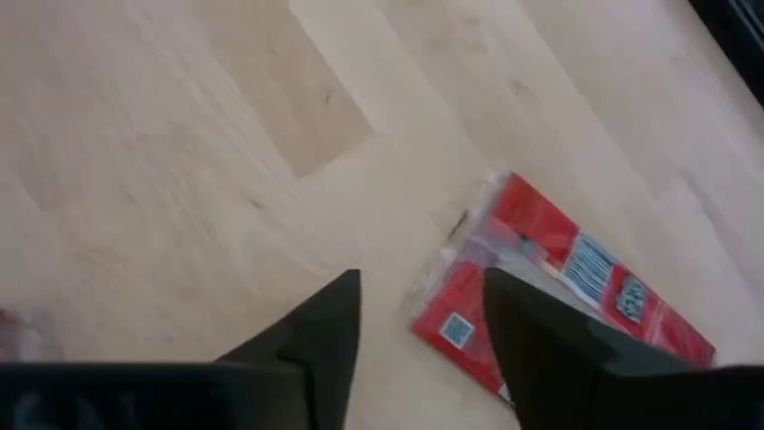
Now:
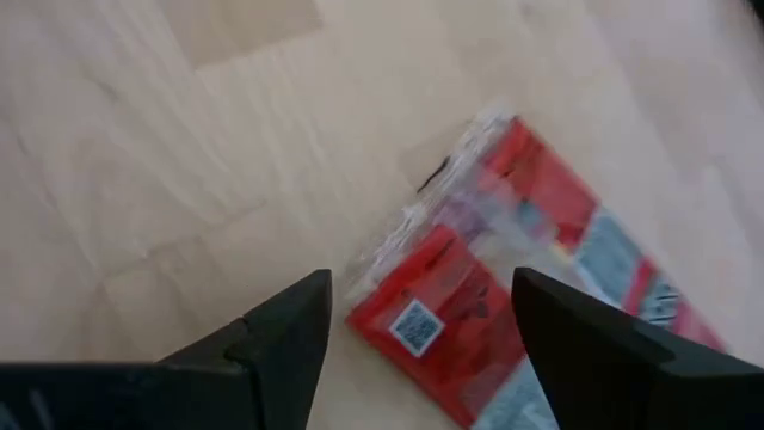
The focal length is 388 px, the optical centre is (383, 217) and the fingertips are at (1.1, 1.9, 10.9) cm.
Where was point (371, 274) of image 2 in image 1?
[423, 298]
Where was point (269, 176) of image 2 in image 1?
[352, 242]
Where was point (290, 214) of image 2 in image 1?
[368, 265]
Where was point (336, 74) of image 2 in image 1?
[387, 166]
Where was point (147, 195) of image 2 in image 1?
[284, 264]
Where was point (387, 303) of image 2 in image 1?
[436, 316]
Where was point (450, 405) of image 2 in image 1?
[484, 380]
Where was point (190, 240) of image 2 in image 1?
[309, 287]
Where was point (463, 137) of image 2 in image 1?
[478, 194]
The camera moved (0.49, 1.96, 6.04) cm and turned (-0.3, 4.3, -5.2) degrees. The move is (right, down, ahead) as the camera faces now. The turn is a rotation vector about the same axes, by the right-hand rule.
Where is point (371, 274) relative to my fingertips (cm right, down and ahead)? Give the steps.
Match in image 1: (423, 298)
Lens distortion: small
Without the rotation = (423, 298) rotated by (0.3, -4.3, 5.2) degrees = (386, 298)
Disparity in y = 298 − 274 = 24 px
Pixels from centre = 298 − 217 = 81 px
Depth = (focal length × move down − pixels from centre × move ahead) ÷ disparity = (388 × 1.96 − 81 × 6.04) ÷ 24 = (760.48 − 489.24) ÷ 24 = 271.24 ÷ 24 = 11.3 cm
Right of the camera = (x − centre x) × depth ÷ focal length = (371 − 383) × 11.3 ÷ 388 = -0.3 cm
Down from the camera = (y − centre y) × depth ÷ focal length = (274 − 217) × 11.3 ÷ 388 = 1.7 cm
From the fingertips = (right, down, depth) − fingertips = (-0.3, 1.7, 11.3) − (1.1, 1.9, 10.9) = (-1.4, -0.2, 0.4) cm
Between the fingers? yes
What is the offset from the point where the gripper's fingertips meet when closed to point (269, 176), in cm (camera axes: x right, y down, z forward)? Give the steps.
Match in image 1: (352, 242)
Lens distortion: small
Without the rotation = (352, 242) rotated by (0.3, -4.3, 5.2) degrees = (320, 236)
Disparity in y = 236 − 176 = 60 px
Pixels from centre = 236 − 217 = 19 px
Depth = (focal length × move down − pixels from centre × move ahead) ÷ disparity = (388 × 1.96 − 19 × 6.04) ÷ 60 = (760.48 − 114.76) ÷ 60 = 645.72 ÷ 60 = 10.8 cm
Right of the camera = (x − centre x) × depth ÷ focal length = (269 − 383) × 10.8 ÷ 388 = -3.2 cm
Down from the camera = (y − centre y) × depth ÷ focal length = (176 − 217) × 10.8 ÷ 388 = -1.1 cm
From the fingertips = (right, down, depth) − fingertips = (-3.2, -1.1, 10.8) − (1.1, 1.9, 10.9) = (-4.3, -3.0, -0.1) cm
Between the fingers? no
